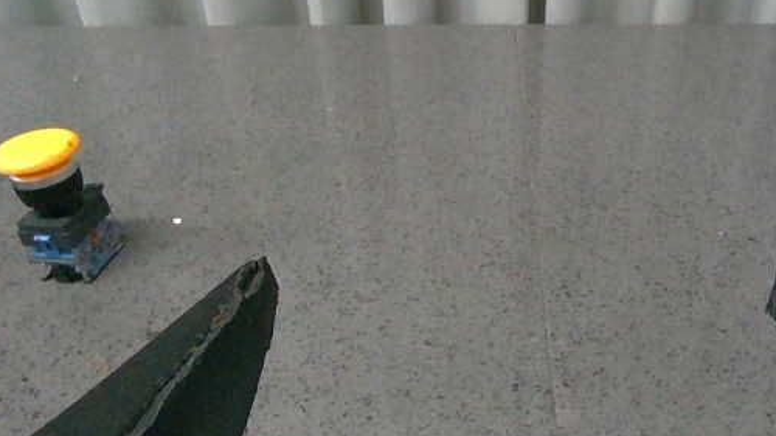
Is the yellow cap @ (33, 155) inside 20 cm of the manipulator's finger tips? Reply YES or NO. NO
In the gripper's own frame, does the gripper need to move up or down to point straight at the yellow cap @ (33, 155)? down
